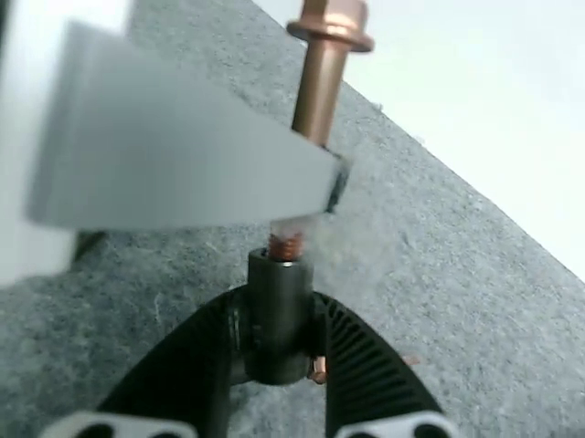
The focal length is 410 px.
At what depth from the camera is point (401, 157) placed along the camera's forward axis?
43.0 cm

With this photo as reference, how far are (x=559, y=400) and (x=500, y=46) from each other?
1.020 ft

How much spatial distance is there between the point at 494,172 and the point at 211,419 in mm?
426

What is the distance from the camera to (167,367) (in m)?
0.088

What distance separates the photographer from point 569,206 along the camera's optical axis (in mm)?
400

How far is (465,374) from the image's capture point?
0.262 meters

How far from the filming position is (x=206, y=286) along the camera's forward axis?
22.7 cm

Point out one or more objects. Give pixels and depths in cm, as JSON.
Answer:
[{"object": "sleeve", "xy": [276, 291], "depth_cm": 11.3}]

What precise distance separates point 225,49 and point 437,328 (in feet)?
1.107

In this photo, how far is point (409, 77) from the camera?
0.456 m

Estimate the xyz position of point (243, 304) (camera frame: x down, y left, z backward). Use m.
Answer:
(0.024, 0.017, -0.116)

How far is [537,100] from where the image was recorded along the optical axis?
0.390 metres

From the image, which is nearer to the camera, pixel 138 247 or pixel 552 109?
pixel 138 247

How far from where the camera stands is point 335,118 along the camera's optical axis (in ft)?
1.401

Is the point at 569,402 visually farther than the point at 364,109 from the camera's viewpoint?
No

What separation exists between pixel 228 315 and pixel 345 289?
168mm

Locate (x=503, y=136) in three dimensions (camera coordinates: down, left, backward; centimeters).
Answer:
(-8.4, -20.1, -41.7)

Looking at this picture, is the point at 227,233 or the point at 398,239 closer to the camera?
the point at 227,233
